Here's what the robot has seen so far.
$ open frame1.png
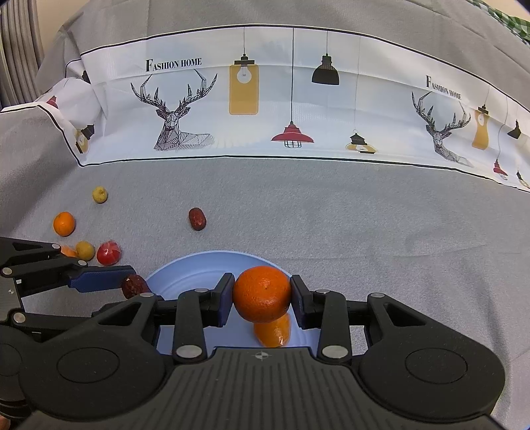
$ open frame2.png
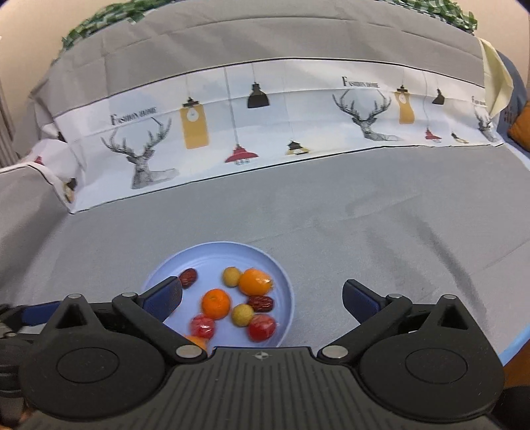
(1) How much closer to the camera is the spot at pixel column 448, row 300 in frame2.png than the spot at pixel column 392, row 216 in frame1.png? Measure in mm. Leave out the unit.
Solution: 267
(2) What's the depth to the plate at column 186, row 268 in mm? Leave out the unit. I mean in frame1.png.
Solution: 263
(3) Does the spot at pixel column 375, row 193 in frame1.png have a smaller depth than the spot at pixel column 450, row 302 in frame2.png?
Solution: no
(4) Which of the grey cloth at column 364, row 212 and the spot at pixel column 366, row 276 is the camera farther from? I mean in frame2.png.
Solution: grey cloth at column 364, row 212
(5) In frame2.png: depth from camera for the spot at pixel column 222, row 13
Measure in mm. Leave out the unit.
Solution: 453
